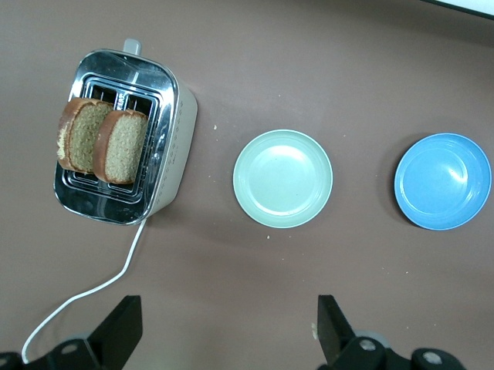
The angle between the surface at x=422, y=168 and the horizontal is 2 degrees.
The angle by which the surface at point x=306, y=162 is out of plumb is 84 degrees.
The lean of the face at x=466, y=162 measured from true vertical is 70 degrees.
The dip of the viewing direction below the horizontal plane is 84 degrees.
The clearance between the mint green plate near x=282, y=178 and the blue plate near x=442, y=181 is 12.7cm.
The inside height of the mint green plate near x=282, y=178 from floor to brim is 1.5cm.
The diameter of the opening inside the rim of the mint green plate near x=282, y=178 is 18.4cm.
